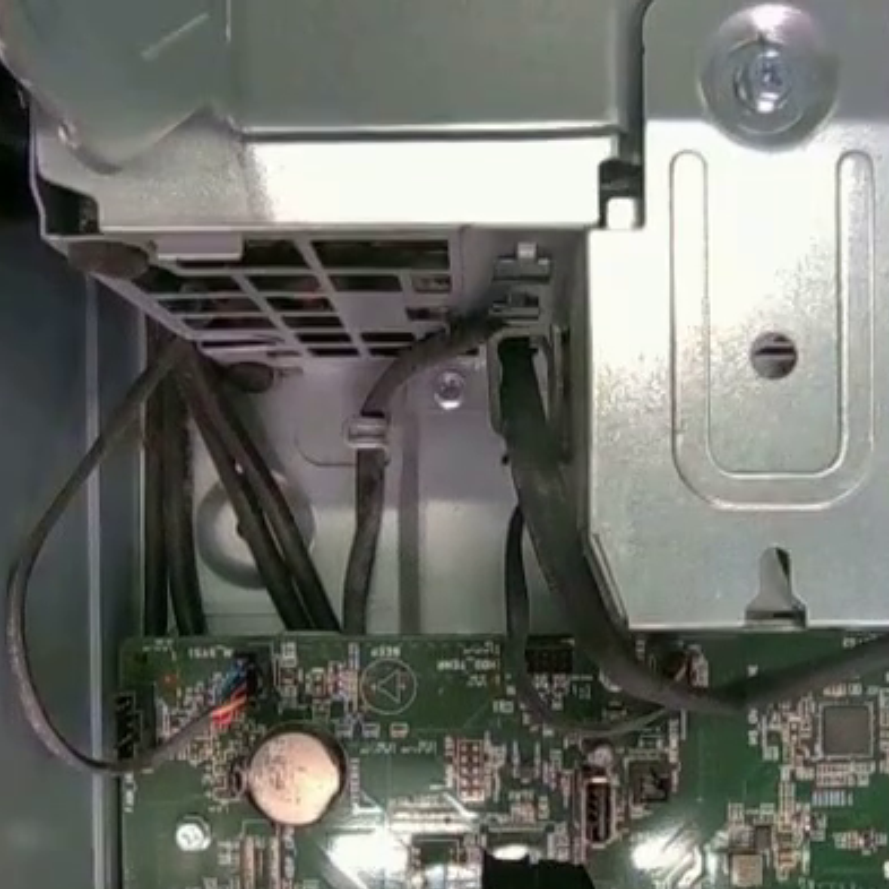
Question: To get the coin battery at (x=295, y=774) sliding away from the metal drive cage, which side of it do I hit, right or left, camera view?
Answer: right

Question: If this photo were mirrored by mistake, on which side of the coin battery at (x=295, y=774) would the metal drive cage appear, right or left?
Answer: left

Question: To get the coin battery at (x=295, y=774) sharp after focusing on the metal drive cage, would the focus have to move farther out?
Answer: yes

Question: In a depth map coloured red for near and blue for far, would the metal drive cage be redder than the coin battery at (x=295, y=774)?
Answer: yes

